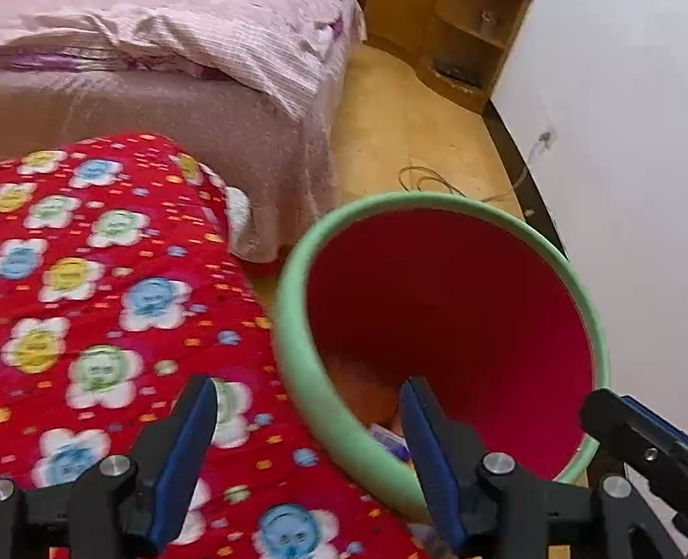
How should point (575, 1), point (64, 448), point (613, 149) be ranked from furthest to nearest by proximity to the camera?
point (575, 1) → point (613, 149) → point (64, 448)

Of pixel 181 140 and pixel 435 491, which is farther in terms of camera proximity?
pixel 181 140

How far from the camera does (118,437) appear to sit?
0.163 meters

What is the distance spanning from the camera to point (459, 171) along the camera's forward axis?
1.653 m

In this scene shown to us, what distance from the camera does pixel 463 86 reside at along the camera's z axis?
2.193m

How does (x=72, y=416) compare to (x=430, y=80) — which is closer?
(x=72, y=416)

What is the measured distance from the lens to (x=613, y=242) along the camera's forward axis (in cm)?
102.7

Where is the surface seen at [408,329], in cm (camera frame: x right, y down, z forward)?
(6.6, 5.0, 42.0)

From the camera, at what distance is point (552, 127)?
144.0 centimetres

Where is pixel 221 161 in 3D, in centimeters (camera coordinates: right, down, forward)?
(-21.7, -21.2, 70.2)

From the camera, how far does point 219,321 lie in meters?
0.216

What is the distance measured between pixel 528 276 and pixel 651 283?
0.806 m

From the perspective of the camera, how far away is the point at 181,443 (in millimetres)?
82

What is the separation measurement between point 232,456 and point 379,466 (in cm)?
6.6

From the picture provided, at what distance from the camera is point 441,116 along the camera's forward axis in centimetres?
203.0

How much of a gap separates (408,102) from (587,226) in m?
1.239

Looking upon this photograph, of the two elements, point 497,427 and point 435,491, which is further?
point 497,427

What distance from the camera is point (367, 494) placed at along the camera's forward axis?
0.575 ft

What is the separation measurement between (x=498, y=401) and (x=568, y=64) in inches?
62.37

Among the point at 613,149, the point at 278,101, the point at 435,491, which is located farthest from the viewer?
the point at 613,149

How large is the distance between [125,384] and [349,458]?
11.4cm

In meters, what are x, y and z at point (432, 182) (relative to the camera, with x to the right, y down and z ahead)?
(0.335, -0.362, 1.521)

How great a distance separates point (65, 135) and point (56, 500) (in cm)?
85.2
